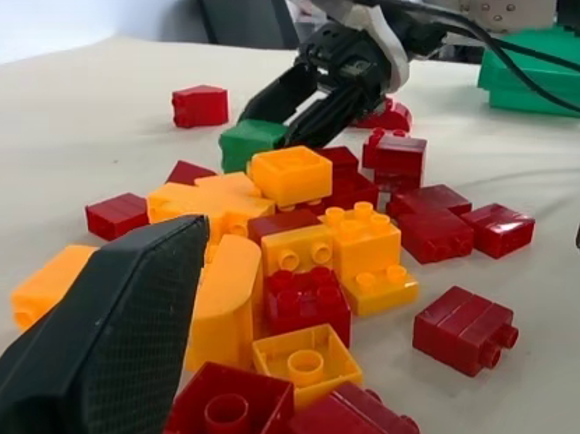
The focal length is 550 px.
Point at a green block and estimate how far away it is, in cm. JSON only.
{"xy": [249, 138], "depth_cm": 35.9}
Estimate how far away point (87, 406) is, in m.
0.060
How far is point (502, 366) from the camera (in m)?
0.228
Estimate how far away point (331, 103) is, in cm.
36.6
